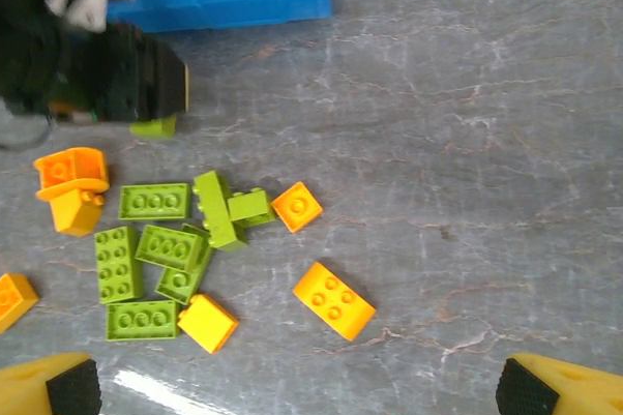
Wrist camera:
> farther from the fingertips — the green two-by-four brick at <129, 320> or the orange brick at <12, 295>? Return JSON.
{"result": "orange brick"}
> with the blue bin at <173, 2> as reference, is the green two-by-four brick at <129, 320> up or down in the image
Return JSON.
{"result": "down"}
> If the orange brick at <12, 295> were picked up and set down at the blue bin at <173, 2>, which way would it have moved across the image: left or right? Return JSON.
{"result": "right"}
